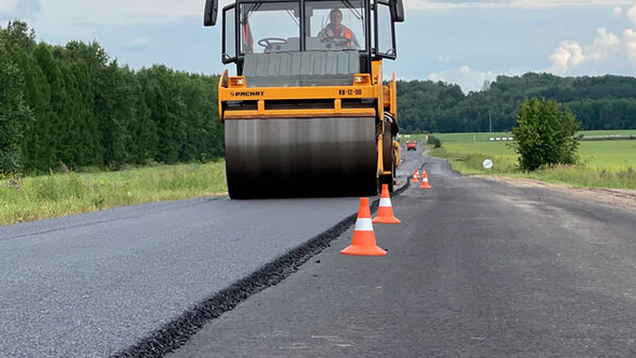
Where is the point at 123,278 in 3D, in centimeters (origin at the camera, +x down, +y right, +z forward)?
(84, -165, 921)

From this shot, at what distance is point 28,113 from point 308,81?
170 ft

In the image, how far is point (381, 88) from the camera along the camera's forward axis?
840 inches

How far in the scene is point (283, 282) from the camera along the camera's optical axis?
378 inches

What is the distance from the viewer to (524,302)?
8542 mm

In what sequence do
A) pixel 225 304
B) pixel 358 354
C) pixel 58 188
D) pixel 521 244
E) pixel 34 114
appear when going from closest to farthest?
pixel 358 354 < pixel 225 304 < pixel 521 244 < pixel 58 188 < pixel 34 114

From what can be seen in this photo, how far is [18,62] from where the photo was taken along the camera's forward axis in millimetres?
70655

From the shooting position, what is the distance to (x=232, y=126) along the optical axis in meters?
21.0

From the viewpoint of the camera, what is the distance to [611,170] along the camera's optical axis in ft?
177

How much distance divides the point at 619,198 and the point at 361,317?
22672 millimetres

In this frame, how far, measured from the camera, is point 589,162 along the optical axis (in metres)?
78.1

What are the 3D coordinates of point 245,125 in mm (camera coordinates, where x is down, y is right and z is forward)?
(-1030, -1391, 20931)

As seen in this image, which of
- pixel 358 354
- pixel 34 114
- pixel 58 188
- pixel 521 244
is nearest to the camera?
pixel 358 354

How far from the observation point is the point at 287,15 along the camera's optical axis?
21759 millimetres

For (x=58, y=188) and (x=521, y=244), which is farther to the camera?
(x=58, y=188)

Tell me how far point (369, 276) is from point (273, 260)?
43.5 inches

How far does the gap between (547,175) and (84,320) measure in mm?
55318

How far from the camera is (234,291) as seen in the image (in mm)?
8618

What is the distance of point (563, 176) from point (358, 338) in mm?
49821

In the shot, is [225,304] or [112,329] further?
[225,304]

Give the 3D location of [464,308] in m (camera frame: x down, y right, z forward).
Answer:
(0.94, 1.07, 8.24)

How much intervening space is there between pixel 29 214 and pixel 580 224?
9.07 metres

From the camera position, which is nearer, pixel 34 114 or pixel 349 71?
pixel 349 71
